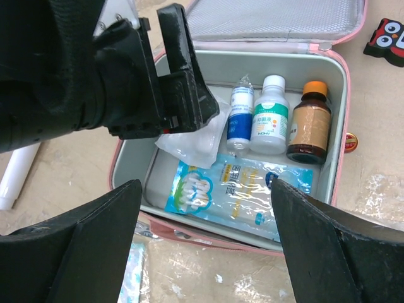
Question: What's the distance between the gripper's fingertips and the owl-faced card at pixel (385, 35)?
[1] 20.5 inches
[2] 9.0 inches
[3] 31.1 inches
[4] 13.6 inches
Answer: 4

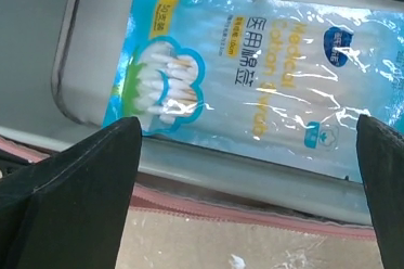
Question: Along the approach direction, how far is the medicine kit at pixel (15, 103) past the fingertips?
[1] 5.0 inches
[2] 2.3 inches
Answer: 2

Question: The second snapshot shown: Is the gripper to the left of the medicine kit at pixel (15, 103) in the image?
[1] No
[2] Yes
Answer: 1

